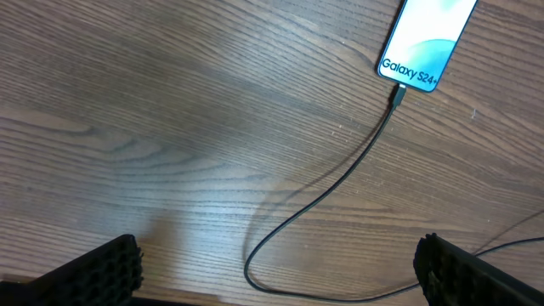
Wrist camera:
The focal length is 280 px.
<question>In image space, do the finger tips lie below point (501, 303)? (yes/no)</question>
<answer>no</answer>
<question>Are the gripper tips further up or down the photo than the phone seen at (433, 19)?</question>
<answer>down</answer>
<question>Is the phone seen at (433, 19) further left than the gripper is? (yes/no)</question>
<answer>no</answer>
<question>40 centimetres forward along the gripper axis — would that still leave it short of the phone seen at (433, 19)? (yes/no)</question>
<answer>no</answer>
